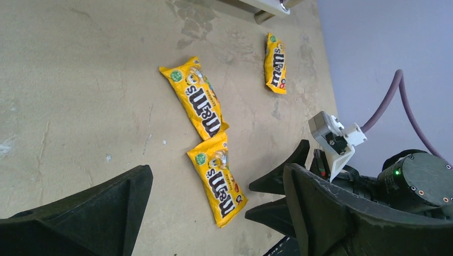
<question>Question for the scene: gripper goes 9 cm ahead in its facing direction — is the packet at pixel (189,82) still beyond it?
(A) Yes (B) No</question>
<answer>A</answer>
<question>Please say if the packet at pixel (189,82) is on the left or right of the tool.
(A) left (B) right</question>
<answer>A</answer>
